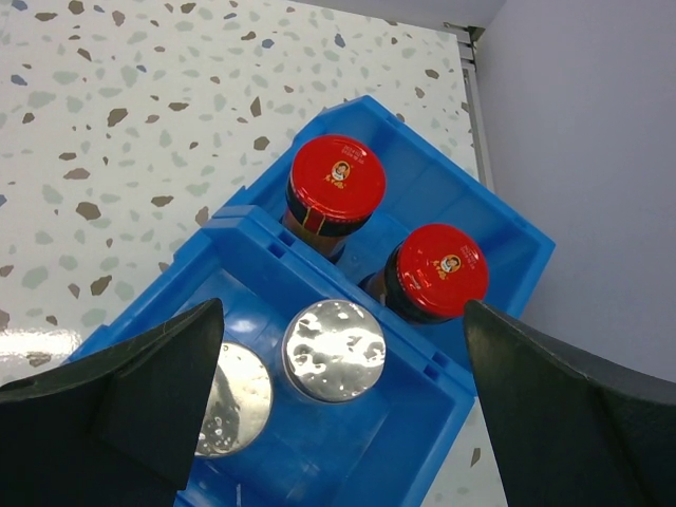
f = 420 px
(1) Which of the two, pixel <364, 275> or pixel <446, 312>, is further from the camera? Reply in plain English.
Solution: That's pixel <364, 275>.
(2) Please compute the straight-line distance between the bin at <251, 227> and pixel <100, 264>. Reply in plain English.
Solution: About 7 inches apart.
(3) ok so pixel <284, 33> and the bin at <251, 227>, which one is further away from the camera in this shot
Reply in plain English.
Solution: Pixel <284, 33>.
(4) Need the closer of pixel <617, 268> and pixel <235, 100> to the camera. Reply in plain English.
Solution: That would be pixel <617, 268>.
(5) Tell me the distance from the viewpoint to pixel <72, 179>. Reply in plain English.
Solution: 15 inches, roughly.
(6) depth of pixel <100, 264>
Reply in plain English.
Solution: It's about 14 inches away.
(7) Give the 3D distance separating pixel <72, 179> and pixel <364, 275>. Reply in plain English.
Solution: About 11 inches.
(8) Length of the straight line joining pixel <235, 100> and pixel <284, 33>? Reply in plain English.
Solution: approx 5 inches
